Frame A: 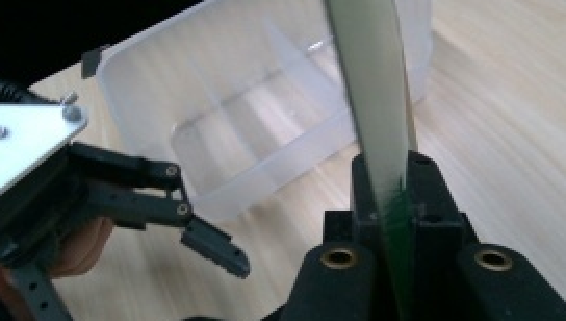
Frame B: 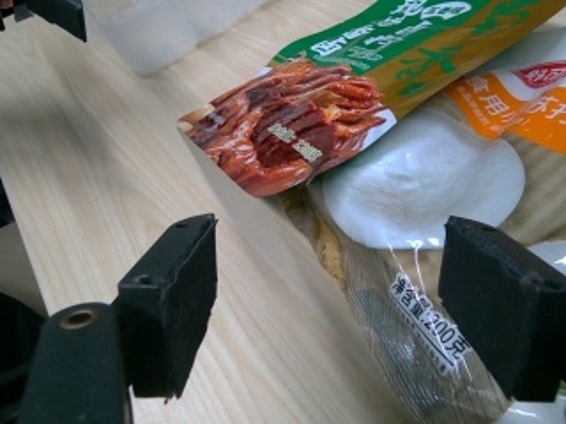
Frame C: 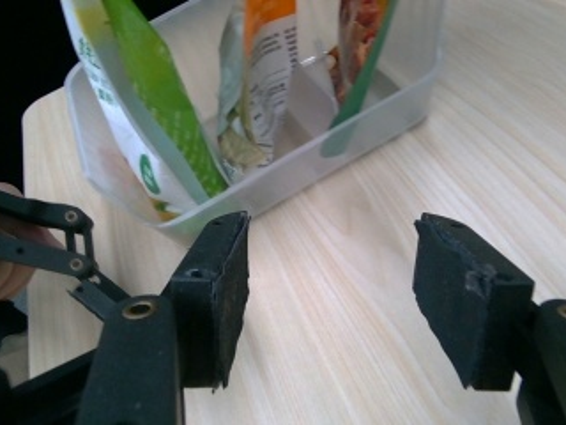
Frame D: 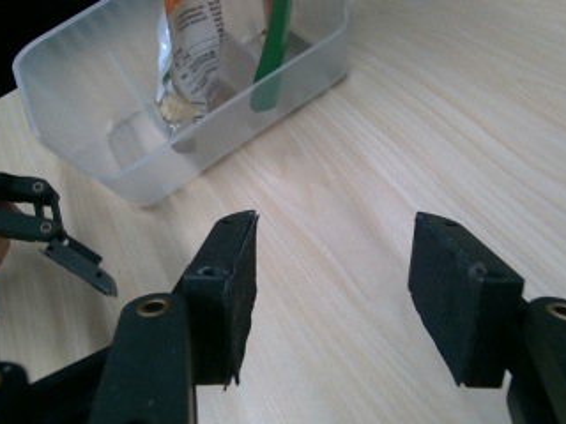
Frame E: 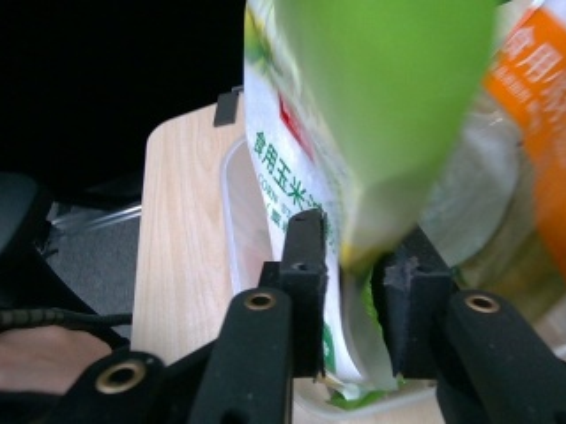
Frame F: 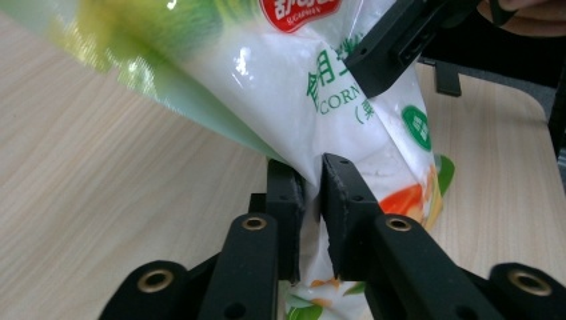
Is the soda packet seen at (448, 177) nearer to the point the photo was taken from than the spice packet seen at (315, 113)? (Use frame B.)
Yes
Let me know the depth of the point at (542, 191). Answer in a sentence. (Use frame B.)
Its depth is about 13.6 cm.
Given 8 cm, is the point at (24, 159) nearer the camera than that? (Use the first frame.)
No
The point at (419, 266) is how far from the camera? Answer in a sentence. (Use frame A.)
I'd say 7.3 cm.
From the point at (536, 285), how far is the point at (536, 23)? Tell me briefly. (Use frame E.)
Straight line: 11.7 cm.
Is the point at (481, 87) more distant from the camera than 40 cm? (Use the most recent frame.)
No
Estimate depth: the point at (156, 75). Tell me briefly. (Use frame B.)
Somewhere near 33.1 cm.
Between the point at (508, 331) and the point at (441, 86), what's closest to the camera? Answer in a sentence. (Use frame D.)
The point at (508, 331) is closer.
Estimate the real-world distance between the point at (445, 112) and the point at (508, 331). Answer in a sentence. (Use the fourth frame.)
It's about 24.5 cm.
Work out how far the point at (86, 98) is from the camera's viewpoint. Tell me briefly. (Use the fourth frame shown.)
35.1 cm or so.
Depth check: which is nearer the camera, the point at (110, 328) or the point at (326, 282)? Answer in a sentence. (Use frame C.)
That would be the point at (110, 328).
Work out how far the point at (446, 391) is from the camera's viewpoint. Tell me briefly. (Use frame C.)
About 19.5 cm from the camera.
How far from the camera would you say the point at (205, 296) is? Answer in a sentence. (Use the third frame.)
The depth is 7.2 cm.
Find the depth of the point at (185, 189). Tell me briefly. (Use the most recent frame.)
Roughly 18.4 cm.
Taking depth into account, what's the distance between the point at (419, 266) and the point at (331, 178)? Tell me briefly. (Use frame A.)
Around 28.7 cm, point to point.
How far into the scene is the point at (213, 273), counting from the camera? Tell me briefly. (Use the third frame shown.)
7.4 cm from the camera.
